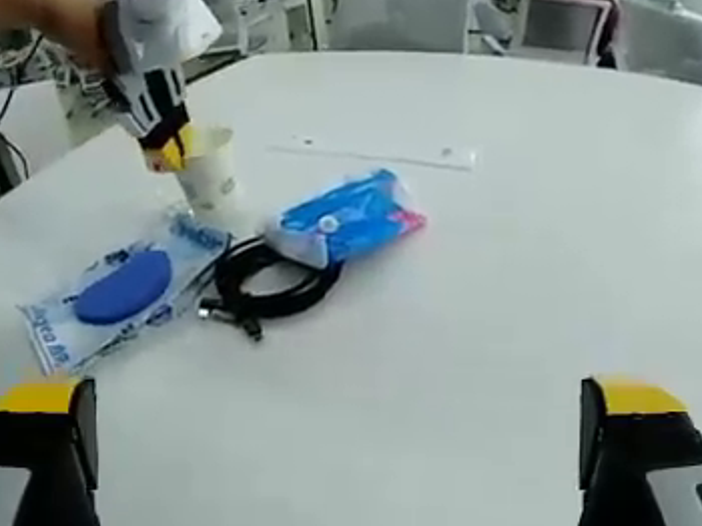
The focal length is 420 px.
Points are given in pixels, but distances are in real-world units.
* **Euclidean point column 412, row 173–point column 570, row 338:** 29.3 centimetres
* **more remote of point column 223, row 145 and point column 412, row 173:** point column 412, row 173
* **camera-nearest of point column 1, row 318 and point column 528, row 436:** point column 528, row 436
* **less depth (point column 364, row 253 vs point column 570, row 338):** point column 570, row 338
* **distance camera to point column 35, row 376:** 29.6 centimetres
